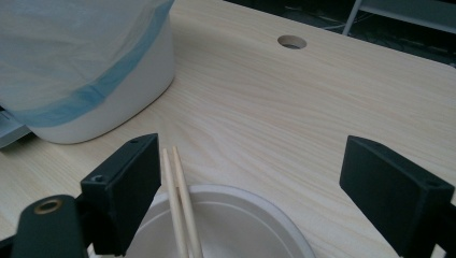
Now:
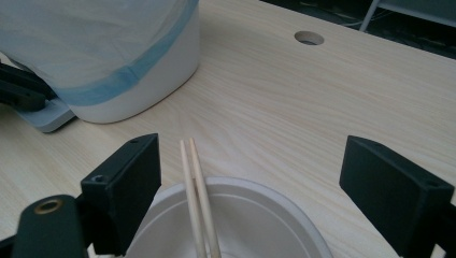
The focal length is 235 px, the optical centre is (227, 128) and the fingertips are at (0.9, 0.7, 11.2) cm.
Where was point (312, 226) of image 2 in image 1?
[296, 230]
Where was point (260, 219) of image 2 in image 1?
[245, 225]
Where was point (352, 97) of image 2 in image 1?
[335, 99]
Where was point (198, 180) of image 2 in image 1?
[181, 188]
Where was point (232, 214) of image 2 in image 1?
[217, 221]
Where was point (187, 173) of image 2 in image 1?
[170, 182]
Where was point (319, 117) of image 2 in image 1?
[304, 120]
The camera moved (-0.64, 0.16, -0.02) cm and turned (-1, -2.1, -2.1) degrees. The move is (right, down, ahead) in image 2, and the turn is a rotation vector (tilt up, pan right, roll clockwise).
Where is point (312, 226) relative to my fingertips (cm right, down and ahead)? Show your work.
In image 1: (296, 230)
Lens distortion: small
Without the rotation = (296, 230) rotated by (1, 2.1, 2.1) degrees = (301, 229)
Parallax in x = 301 - 312 = -11 px
Pixels from centre = 301 - 227 = 74 px
Depth = (focal length · move right - pixels from centre · move ahead) / parallax = (235 · (-0.64) - 74 · (-0.02)) / (-11) = (-150.4 - (-1.48)) / (-11) = -148.92 / (-11) = 13.5 cm
Right of the camera = (x - centre x) · depth / focal length = (312 - 227) · 13.5 / 235 = 4.9 cm
Down from the camera = (y - centre y) · depth / focal length = (226 - 128) · 13.5 / 235 = 5.6 cm
From the fingertips = (right, down, depth) - fingertips = (4.9, 5.6, 13.5) - (0.9, 0.7, 11.2) = (4.0, 4.9, 2.3) cm
Would closing now pinch that exact spot? no
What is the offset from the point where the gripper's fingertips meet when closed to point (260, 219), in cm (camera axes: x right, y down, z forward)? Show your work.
In image 1: (245, 225)
Lens distortion: small
Without the rotation = (245, 225) rotated by (1, 2.1, 2.1) degrees = (250, 221)
Parallax in x = 250 - 260 = -10 px
Pixels from centre = 250 - 227 = 23 px
Depth = (focal length · move right - pixels from centre · move ahead) / parallax = (235 · (-0.64) - 23 · (-0.02)) / (-10) = (-150.4 - (-0.46)) / (-10) = -149.94 / (-10) = 15.0 cm
Right of the camera = (x - centre x) · depth / focal length = (260 - 227) · 15.0 / 235 = 2.1 cm
Down from the camera = (y - centre y) · depth / focal length = (219 - 128) · 15.0 / 235 = 5.8 cm
From the fingertips = (right, down, depth) - fingertips = (2.1, 5.8, 15.0) - (0.9, 0.7, 11.2) = (1.2, 5.1, 3.8) cm
Would closing now pinch that exact spot? no
